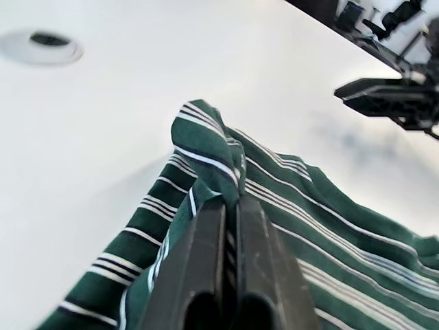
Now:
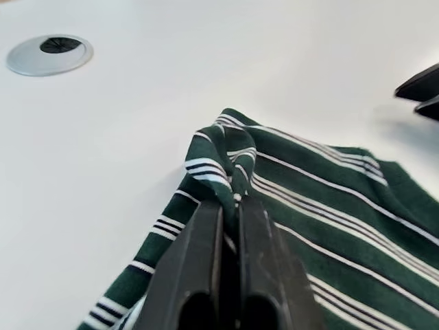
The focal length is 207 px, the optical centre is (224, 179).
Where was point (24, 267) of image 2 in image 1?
[9, 228]
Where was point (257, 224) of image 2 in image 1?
on the gripper
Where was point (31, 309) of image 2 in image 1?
[19, 263]
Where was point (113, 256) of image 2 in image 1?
[96, 221]
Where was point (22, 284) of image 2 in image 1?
[8, 243]
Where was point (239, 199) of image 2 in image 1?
on the gripper
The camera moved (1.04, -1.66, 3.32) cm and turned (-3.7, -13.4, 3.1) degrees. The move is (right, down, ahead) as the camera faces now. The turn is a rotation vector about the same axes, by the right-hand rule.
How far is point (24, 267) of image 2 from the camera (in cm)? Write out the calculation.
In image 1: (9, 228)
Lens distortion: small
Corrected for the turn = (9, 228) rotated by (3.7, 13.4, -3.1) degrees = (95, 215)
Shift in x = 95 - 24 = 71 px
Pixels from centre = 95 - 224 = -129 px
Depth = (focal length * move right - pixels from centre * move ahead) / shift = (207 * 1.04 - (-129) * 3.32) / 71 = (215.28 - (-428.28)) / 71 = 643.56 / 71 = 9.1 cm
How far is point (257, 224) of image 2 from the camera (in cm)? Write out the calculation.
In image 1: it moves with the camera, so can't triangulate
Estimated depth ≈ 6.7 cm
